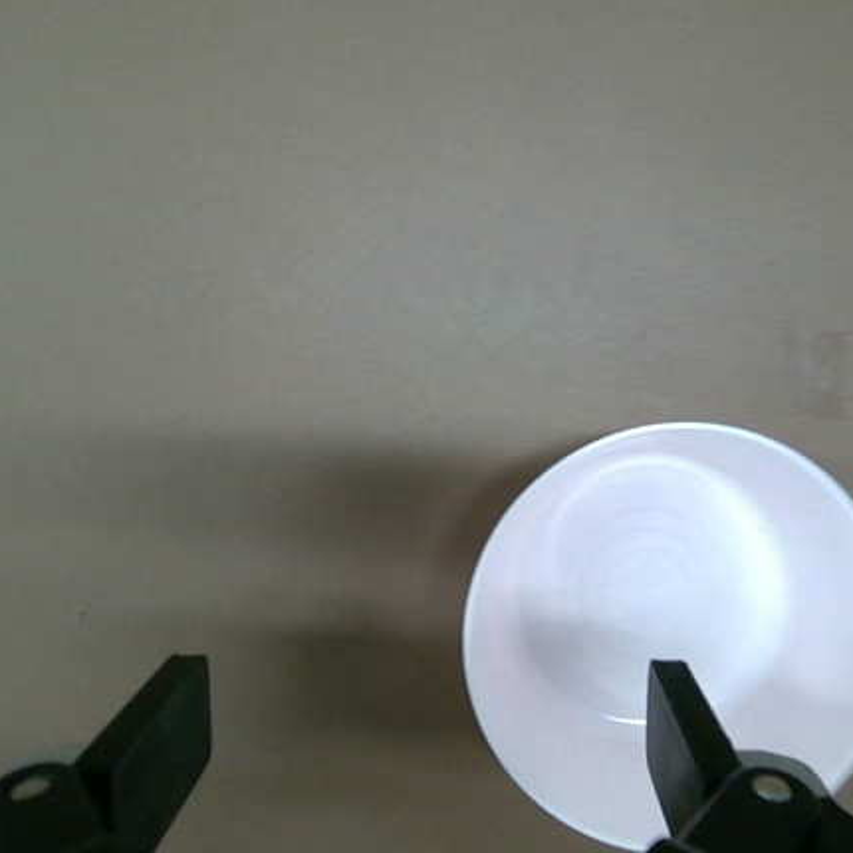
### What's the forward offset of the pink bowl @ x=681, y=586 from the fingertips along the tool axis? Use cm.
8.5

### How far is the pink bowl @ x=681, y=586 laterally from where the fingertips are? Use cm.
right: 7.6

